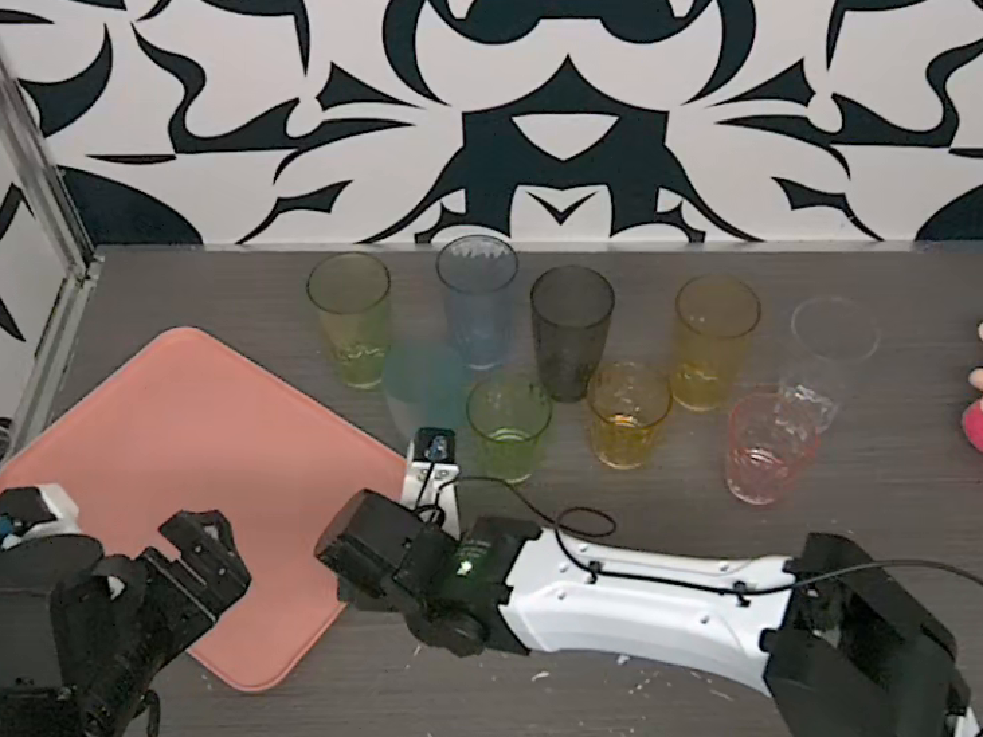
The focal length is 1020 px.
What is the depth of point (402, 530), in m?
0.692
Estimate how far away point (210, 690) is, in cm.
89.8
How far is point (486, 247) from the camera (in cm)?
106.9
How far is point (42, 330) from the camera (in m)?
1.229
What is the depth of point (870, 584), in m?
0.546
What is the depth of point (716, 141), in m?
1.176
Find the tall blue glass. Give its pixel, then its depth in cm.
(477, 271), 106.6 cm
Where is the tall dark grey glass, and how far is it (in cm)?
(572, 306), 102.2 cm
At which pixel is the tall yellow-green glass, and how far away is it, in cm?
(348, 290), 101.5 cm
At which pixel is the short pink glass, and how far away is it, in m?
(772, 434), 1.031 m
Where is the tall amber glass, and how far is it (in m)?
(716, 312), 1.005 m
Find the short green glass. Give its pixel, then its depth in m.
(504, 414), 1.051 m
